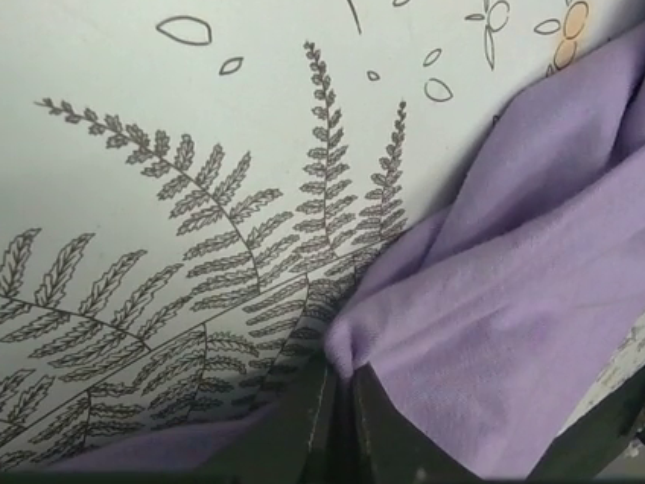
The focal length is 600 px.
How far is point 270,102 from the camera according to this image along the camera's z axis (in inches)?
4.10

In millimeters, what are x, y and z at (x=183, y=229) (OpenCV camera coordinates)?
(-24, -2, 105)

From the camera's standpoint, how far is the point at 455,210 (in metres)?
0.149

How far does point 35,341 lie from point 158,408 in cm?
3.2

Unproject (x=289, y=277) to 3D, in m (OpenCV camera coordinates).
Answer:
(-0.007, 0.008, 0.127)

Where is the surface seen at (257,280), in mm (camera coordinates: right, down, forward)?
(-13, 8, 121)

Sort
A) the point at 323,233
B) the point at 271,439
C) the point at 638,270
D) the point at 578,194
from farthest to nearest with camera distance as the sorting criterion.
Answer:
the point at 638,270 > the point at 578,194 > the point at 323,233 > the point at 271,439

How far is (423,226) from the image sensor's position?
0.483ft

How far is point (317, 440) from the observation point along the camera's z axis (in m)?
0.088

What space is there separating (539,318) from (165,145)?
132 millimetres

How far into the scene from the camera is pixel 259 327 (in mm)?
128

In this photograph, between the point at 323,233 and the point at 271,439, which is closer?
the point at 271,439

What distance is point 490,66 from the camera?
13.7cm

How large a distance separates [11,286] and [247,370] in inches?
2.19

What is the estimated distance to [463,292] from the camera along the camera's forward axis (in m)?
0.144

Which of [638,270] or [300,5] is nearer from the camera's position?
[300,5]

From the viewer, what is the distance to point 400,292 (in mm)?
140

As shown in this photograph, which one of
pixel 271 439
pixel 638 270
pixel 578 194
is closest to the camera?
pixel 271 439

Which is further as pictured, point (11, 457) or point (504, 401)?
point (504, 401)

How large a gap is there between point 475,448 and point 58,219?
0.402 ft

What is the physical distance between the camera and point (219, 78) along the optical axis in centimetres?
9.6

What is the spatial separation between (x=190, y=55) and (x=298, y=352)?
0.074 metres
